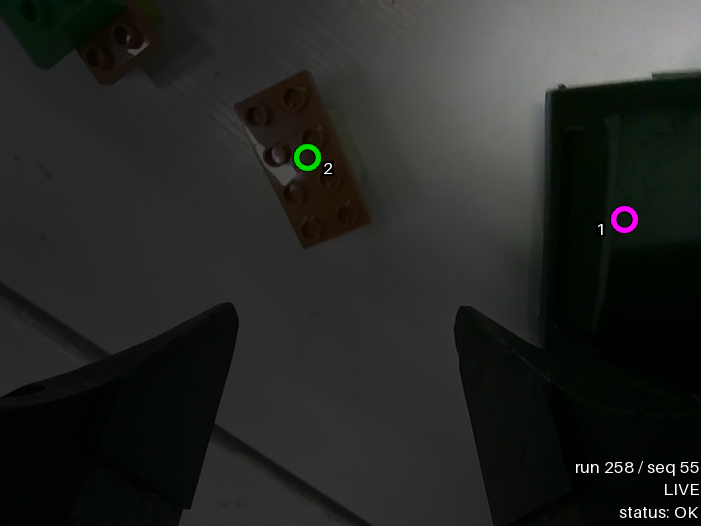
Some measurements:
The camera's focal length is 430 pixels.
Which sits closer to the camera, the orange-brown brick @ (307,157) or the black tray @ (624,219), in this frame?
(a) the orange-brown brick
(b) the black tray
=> a
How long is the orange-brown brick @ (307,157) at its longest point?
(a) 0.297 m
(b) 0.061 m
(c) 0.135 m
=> b
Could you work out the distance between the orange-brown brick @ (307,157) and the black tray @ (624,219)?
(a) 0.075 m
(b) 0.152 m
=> b
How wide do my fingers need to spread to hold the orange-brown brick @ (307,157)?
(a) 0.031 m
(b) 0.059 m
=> a
